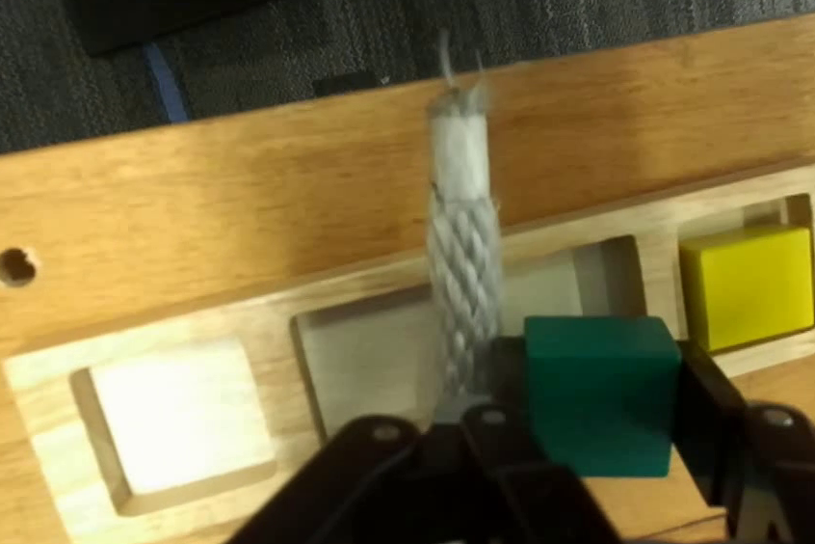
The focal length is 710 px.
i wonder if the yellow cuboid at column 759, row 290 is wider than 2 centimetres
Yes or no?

yes

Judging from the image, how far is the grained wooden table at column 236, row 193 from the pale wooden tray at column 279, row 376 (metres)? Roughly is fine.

0.05 metres

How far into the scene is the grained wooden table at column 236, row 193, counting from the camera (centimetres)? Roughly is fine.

17 centimetres

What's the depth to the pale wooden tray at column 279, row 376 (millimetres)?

173 millimetres

